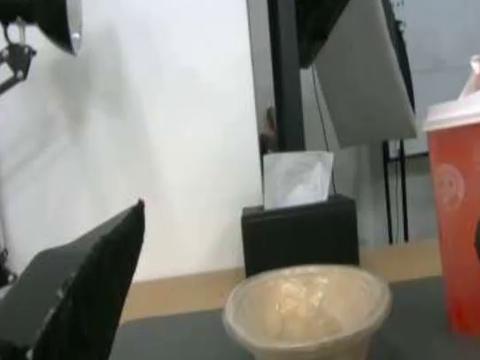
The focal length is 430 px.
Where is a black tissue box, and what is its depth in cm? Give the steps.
Position in the image: (310, 234)
Endpoints: (243, 240), (357, 228)
Apparent span = √((357 − 243)² + (240 − 228)²) = 115 px
Physical span ≈ 19.5 cm
Depth = focal length × physical span / apparent span = 430 × 19.5 / 115 = 72.9 cm
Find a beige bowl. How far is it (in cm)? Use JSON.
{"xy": [307, 320], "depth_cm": 46.2}
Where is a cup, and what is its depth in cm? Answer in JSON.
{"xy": [467, 128], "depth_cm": 41.8}
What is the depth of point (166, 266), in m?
0.888
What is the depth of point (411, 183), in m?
2.915
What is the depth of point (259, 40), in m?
2.840
